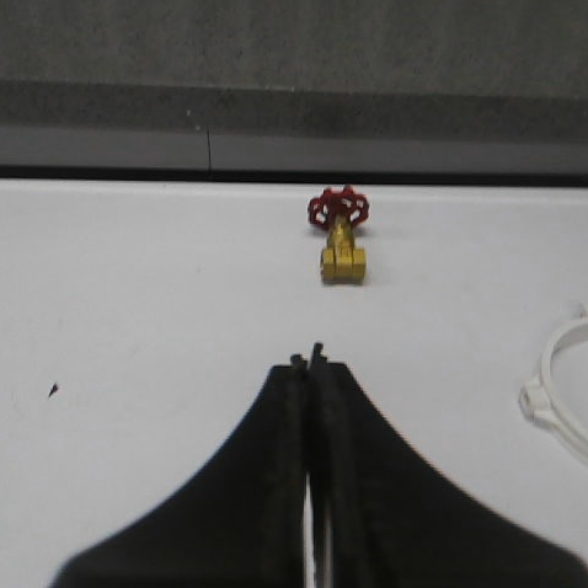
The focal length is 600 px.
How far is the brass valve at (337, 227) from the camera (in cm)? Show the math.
Actual span ≈ 7.6 cm
Opposite edges: (335, 282), (339, 191)
Apparent span = sqrt((339 - 335)^2 + (282 - 191)^2) = 91 px
Distance from the camera = focal length * actual span / apparent span = 600 * 7.6 / 91 = 50.1 cm
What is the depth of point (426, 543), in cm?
6.3
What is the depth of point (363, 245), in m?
0.515
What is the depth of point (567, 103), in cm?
51.6
